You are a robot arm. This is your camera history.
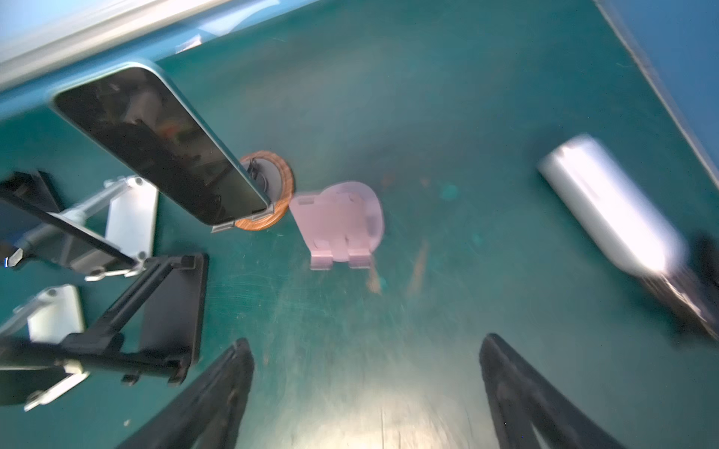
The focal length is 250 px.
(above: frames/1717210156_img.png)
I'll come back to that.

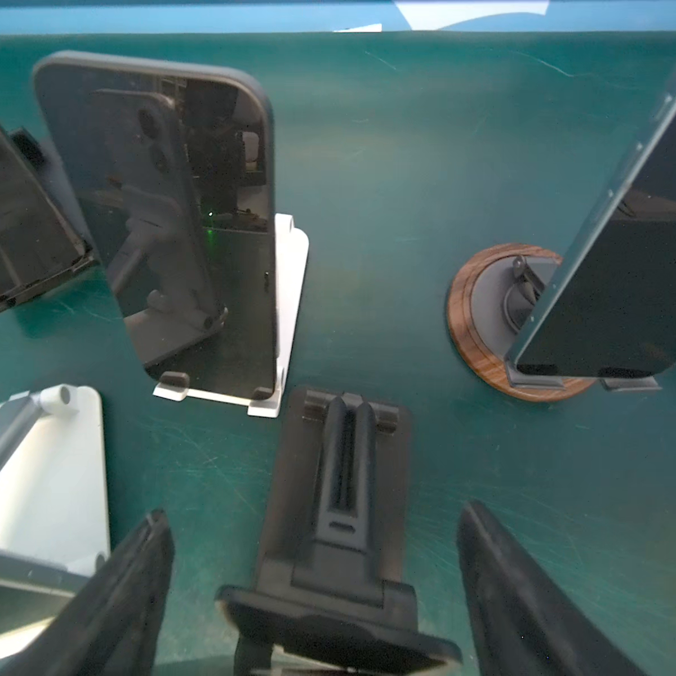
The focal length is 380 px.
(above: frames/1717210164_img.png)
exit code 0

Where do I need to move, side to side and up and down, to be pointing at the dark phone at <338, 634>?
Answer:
0.4 inches to the right, 1.3 inches down.
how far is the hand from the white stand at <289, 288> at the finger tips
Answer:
Approx. 6.1 inches.
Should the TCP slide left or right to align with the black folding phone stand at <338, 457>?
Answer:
Right.
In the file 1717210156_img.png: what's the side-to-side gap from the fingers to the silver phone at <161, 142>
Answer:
5.5 inches to the left.
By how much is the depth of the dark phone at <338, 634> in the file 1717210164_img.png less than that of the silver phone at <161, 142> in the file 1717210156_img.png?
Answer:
3.0 inches.
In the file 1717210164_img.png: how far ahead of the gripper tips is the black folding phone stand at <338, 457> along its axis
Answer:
Approx. 2.2 inches.
